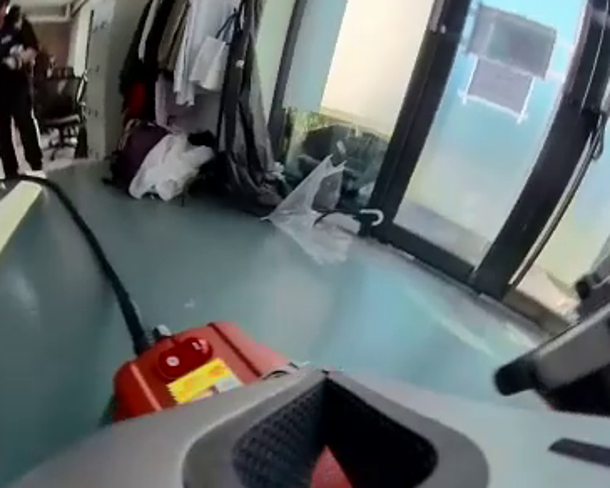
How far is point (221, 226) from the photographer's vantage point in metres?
1.34

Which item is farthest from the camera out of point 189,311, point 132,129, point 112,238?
point 132,129

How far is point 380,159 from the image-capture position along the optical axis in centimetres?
162.0

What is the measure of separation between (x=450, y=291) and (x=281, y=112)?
1.71m

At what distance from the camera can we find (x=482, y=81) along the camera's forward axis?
3.371 feet

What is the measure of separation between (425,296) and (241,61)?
157.6 cm

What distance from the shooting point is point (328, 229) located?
5.227 feet

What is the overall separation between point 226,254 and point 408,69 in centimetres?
143.0

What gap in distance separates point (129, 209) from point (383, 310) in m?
1.46

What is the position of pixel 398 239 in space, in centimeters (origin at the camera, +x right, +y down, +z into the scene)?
(60.4, -3.0, 156.0)

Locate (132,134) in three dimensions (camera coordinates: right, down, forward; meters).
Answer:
(-1.041, -0.662, 1.314)

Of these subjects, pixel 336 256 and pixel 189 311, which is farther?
pixel 336 256

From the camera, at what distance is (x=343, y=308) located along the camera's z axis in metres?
1.01

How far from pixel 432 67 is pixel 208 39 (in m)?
1.21

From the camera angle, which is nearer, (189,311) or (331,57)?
(189,311)

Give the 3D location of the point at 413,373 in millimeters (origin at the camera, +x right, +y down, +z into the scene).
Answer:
(385, 465, 788)

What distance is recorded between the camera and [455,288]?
1.35 meters

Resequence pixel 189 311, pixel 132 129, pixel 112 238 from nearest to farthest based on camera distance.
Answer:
pixel 189 311 < pixel 112 238 < pixel 132 129

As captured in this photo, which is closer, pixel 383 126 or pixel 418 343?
pixel 418 343

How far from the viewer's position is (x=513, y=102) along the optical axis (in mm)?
971

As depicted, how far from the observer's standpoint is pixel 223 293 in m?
0.93

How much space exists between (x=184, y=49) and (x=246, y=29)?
13.63 inches

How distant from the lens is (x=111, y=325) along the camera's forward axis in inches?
26.91
